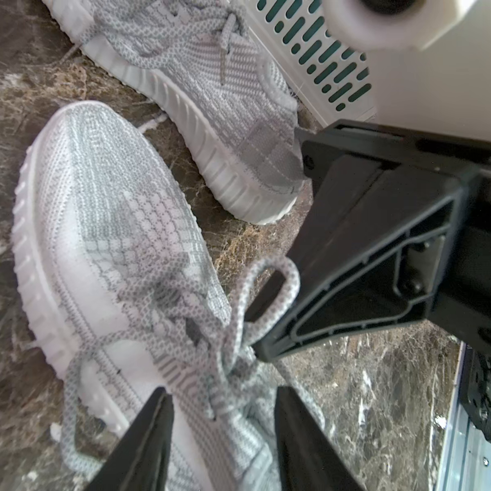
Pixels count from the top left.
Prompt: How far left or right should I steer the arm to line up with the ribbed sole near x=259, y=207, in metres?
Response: Right 0.024 metres

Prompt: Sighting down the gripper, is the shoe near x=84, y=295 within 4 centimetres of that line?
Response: Nope

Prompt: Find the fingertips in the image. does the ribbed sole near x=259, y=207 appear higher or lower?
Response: Higher

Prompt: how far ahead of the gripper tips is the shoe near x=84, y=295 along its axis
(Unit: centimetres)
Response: 4.0 centimetres

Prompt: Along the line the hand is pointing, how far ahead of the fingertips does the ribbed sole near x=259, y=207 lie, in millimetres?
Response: 120 millimetres

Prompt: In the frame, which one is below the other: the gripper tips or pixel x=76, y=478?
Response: Pixel x=76, y=478

